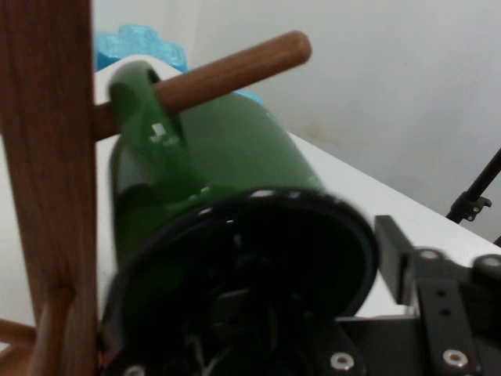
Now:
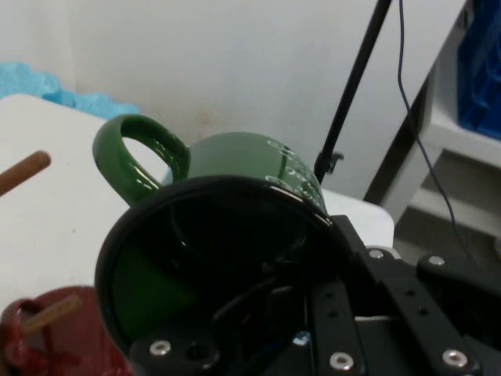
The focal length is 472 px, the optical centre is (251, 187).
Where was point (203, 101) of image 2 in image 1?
[320, 112]
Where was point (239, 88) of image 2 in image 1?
[365, 105]
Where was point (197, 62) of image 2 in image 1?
[326, 68]
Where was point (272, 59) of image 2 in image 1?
[413, 78]
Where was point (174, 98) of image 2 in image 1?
[288, 103]
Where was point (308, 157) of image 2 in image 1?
[422, 198]
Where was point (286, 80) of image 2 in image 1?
[422, 105]
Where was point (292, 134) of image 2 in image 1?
[411, 168]
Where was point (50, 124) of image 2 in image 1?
hidden
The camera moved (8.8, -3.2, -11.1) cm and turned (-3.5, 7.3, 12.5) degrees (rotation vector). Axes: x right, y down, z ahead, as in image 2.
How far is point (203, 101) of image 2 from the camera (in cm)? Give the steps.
Match in image 1: (320, 112)
Lens distortion: small
Corrected for the turn = (320, 112) rotated by (3.5, -7.3, -12.5) degrees = (239, 76)
Parallax in x = 239 - 203 = 36 px
Pixels from centre = 239 - 251 = -12 px
Depth = (focal length * move right - pixels from centre * move ahead) / parallax = (472 * 8.8 - (-12) * (-11.1)) / 36 = (4153.6 - 133.2) / 36 = 4020.4 / 36 = 111.7 cm
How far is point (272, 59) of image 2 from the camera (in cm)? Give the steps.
Match in image 1: (413, 78)
Lens distortion: small
Corrected for the turn = (413, 78) rotated by (3.5, -7.3, -12.5) degrees = (321, 25)
Parallax in x = 321 - 272 = 49 px
Pixels from centre = 321 - 251 = 70 px
Depth = (focal length * move right - pixels from centre * move ahead) / parallax = (472 * 8.8 - 70 * (-11.1)) / 49 = (4153.6 - (-777)) / 49 = 4930.6 / 49 = 100.6 cm
